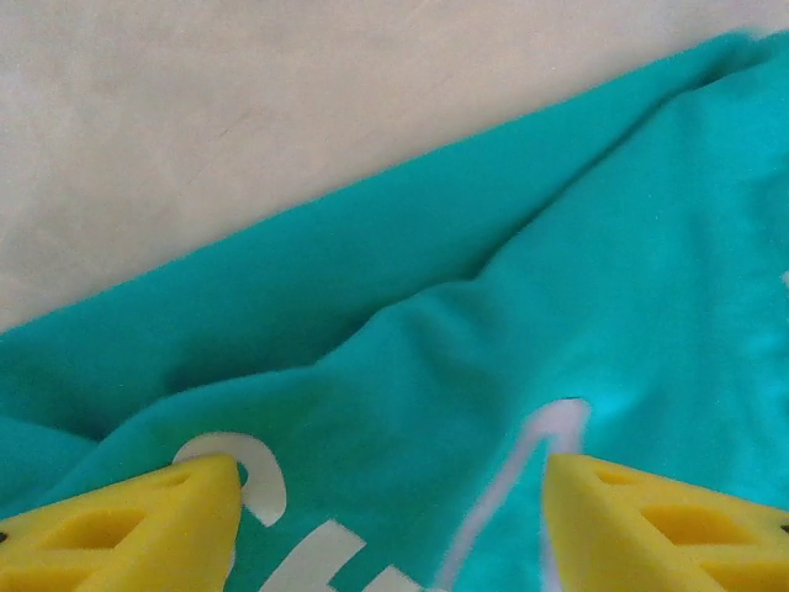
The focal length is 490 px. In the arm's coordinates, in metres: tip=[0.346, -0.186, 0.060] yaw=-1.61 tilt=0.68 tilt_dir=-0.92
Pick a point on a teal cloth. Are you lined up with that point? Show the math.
Teal cloth: at (589, 249)
Where the gripper would land if lowered vertically: (354, 456)
Offset right in the image ~ 0.075 m
Offset up in the image ~ 0.046 m
Image right, in the arm's axes = (cos(yaw), sin(yaw)) = (cos(-1.61), sin(-1.61)) = (-0.039, -0.999)
Image up, in the arm's axes = (-sin(yaw), cos(yaw)) = (0.999, -0.039)
Move = offset right * image right + offset up * image up = 0.075 * (-0.039, -0.999) + 0.046 * (0.999, -0.039) = (0.043, -0.077) m
New position = tip + move = (0.346, -0.186) + (0.043, -0.077) = (0.389, -0.263) m
Length of the move = sqrt(0.043**2 + (-0.077)**2) = 0.088 m
Lined up (within 0.02 m)? 0.088 >= 0.02, so no
